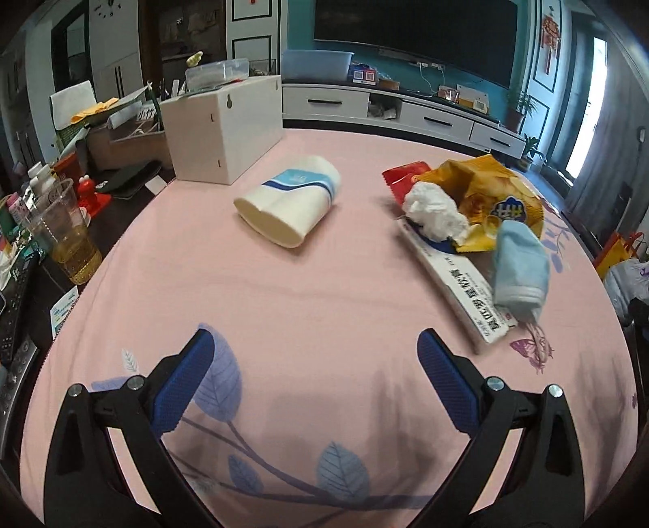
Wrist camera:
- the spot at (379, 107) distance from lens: 151.3cm
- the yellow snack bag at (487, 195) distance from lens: 17.5cm
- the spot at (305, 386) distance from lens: 13.7cm
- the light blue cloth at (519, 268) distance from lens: 13.5cm
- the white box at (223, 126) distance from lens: 23.5cm
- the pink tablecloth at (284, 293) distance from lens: 18.3cm
